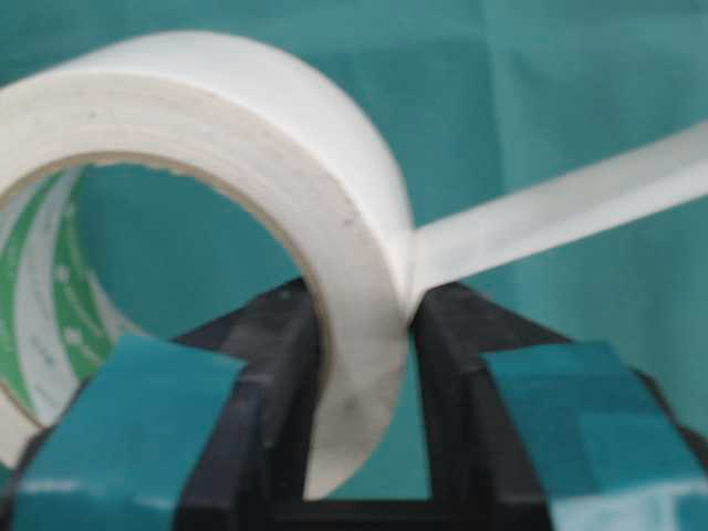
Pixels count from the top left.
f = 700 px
Find the distance between the point at x=459, y=186 and the camera. Measure in cm. Answer in JSON.

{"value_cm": 33.7}

Estimate depth: the point at x=549, y=272. Measure in cm. Answer in JSON.

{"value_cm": 33.7}

Between the point at x=638, y=274 and the point at x=447, y=102, how far is it in cm? Answer in JSON.

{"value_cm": 12.3}

What's the depth to the point at x=159, y=21 in cm? Answer in JSON.

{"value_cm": 33.8}

How far away does the point at x=403, y=430 sit from the point where this was shot in cm? Answer in JSON.

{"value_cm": 33.9}

